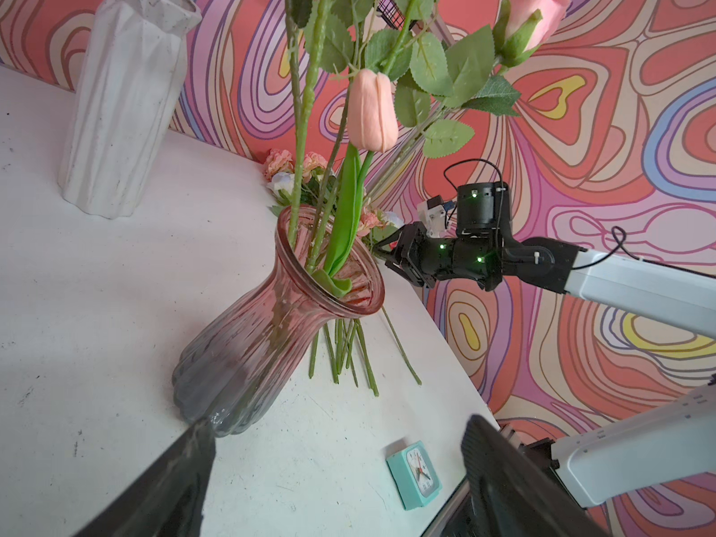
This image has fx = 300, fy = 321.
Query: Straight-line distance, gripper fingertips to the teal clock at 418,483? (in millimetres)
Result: About 386 millimetres.
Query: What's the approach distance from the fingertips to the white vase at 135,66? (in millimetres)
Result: About 259 millimetres.
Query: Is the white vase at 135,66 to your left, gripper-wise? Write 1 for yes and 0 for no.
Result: 1
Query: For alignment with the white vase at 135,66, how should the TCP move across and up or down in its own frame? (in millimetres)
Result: Left: 181 millimetres and up: 116 millimetres.
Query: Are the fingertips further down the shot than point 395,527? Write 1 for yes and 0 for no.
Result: 0.
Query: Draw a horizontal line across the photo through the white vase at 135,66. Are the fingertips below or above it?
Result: Below.
